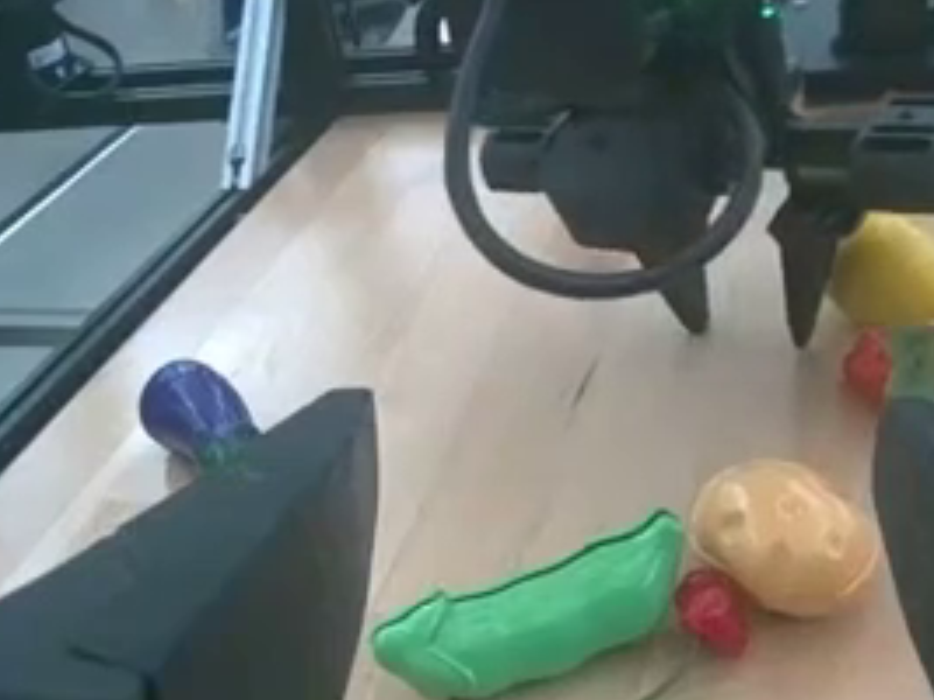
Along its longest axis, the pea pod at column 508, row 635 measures 0.09 m.
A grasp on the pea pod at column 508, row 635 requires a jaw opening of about 0.03 m.
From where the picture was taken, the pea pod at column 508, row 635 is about 0.31 m away.
